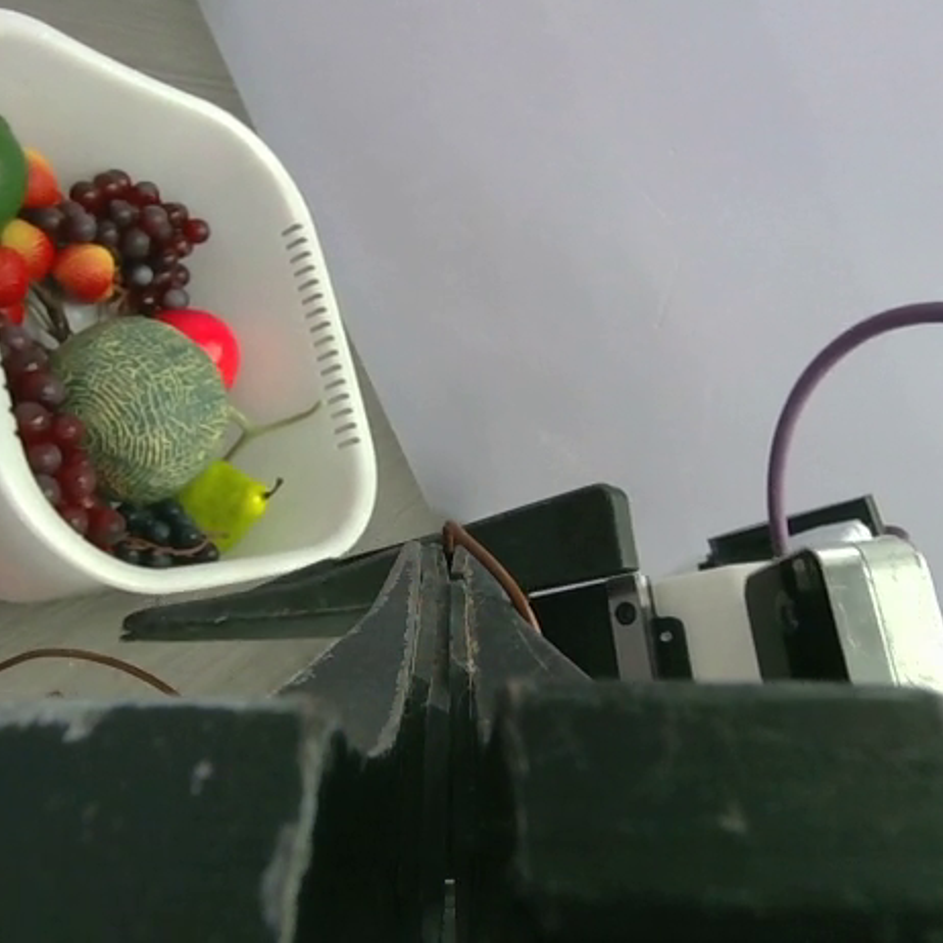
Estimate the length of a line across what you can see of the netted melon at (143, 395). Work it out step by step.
Actual size ≈ 11.1 cm
Endpoints: (110, 322), (185, 485)
Size in pixels = sqrt((185 - 110)^2 + (485 - 322)^2) = 179 px
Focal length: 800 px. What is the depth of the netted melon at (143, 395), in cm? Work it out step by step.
Depth = focal length * actual size / size in pixels = 800 * 11.1 / 179 = 49.6 cm
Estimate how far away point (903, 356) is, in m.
0.725
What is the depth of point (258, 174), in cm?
61.2
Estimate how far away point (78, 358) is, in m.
0.480
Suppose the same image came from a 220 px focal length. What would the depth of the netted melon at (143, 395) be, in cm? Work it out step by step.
Depth = focal length * actual size / size in pixels = 220 * 11.1 / 179 = 13.6 cm
